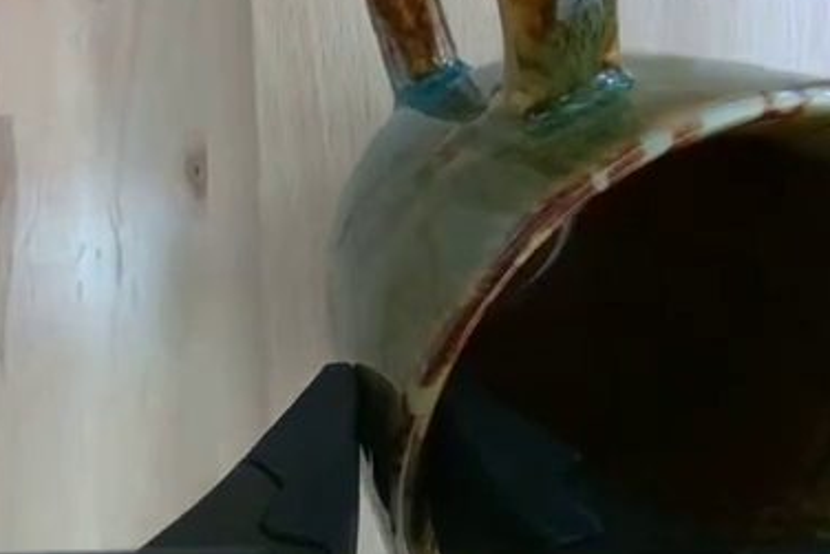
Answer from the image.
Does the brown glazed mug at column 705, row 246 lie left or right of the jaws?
right

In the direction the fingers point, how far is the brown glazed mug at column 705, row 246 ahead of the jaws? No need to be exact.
4 cm

